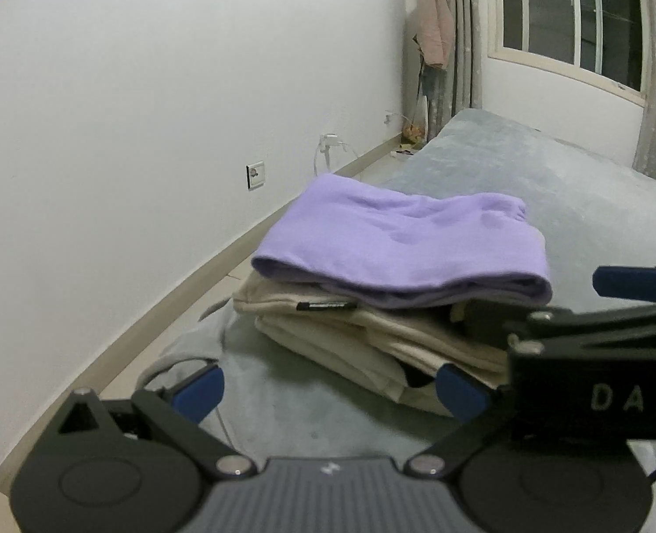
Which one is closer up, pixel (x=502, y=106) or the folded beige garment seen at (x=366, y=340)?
the folded beige garment seen at (x=366, y=340)
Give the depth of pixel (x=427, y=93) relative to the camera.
223.5 centimetres
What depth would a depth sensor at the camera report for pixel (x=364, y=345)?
21.6 centimetres
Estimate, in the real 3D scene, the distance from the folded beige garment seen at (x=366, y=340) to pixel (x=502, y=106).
273.1 centimetres
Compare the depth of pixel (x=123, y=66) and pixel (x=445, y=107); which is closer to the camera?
pixel (x=123, y=66)
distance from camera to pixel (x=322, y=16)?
119.6 centimetres
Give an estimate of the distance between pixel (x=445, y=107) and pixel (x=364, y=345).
256.7 centimetres
